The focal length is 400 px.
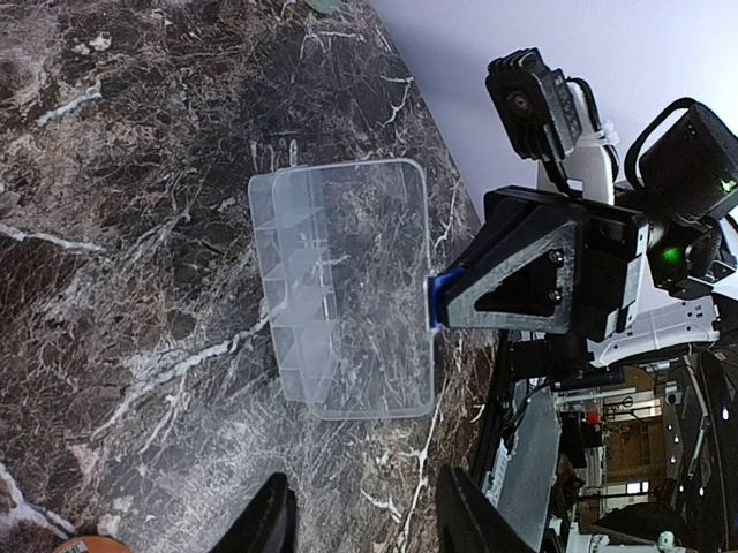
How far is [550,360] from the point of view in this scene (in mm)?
543

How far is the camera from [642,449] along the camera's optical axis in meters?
3.573

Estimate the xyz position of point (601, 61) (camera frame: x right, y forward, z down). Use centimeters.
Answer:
(37.2, 46.5, -33.2)

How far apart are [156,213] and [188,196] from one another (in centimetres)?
2.5

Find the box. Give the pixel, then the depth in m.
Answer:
[340,300], 0.171 m

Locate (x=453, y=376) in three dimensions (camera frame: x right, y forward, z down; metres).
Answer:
(0.110, 0.441, 0.114)

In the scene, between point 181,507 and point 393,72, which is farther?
point 393,72

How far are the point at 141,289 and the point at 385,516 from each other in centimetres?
26.3

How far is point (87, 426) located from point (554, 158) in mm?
251

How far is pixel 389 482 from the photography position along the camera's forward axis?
30.5cm

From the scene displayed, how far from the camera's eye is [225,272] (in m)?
0.222

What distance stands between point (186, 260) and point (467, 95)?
54.3 centimetres

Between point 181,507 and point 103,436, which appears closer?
point 103,436

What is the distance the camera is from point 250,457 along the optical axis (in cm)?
20.8

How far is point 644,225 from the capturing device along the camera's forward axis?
0.512ft

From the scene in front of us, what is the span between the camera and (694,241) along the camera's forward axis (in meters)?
0.205

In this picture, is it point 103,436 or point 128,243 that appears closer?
point 103,436

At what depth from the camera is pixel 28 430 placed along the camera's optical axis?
0.116 meters
